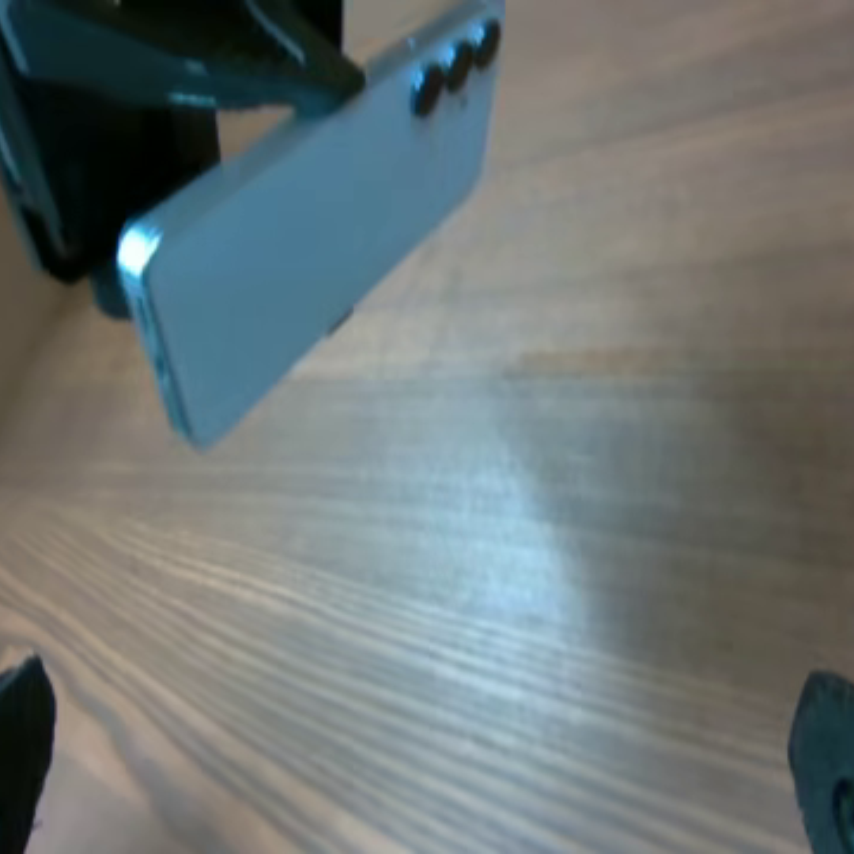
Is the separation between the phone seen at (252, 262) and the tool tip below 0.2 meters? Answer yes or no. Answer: yes
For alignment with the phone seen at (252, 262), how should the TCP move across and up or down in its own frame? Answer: left 0.039 meters, then up 0.032 meters
